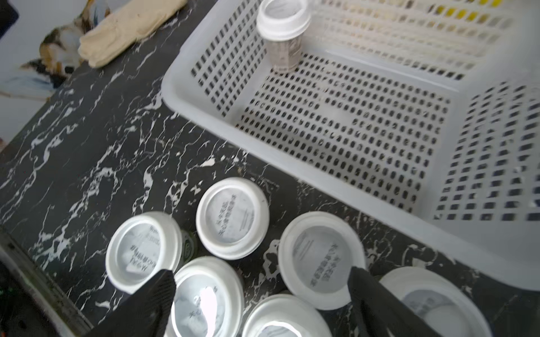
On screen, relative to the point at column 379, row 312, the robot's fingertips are higher.
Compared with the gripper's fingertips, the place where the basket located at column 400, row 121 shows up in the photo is higher.
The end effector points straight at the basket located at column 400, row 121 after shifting 18.6 cm right and 3.0 cm up.
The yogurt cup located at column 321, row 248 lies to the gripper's right.
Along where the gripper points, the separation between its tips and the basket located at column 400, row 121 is 19.5 cm.
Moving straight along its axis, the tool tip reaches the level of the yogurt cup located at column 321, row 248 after 5.6 cm.
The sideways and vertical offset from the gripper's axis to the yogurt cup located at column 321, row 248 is 5.1 cm right and 4.2 cm down.
